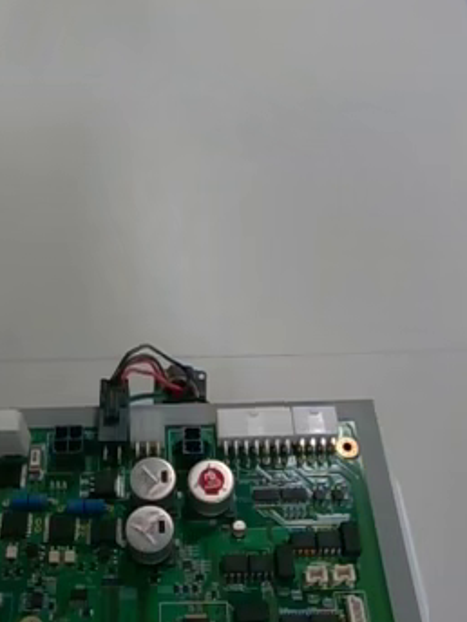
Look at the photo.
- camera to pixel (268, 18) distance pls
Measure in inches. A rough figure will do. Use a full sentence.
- Relative to the camera, pixel (268, 18) sits at a depth of 31 inches.
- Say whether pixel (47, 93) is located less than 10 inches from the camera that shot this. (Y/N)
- N.
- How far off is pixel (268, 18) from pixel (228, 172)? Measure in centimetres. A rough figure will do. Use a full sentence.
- As the crow flies, pixel (228, 172) to pixel (268, 18) is 27 centimetres.
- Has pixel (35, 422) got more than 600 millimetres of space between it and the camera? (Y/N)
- N.
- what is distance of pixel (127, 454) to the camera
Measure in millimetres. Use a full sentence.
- Pixel (127, 454) appears at a camera distance of 293 millimetres.
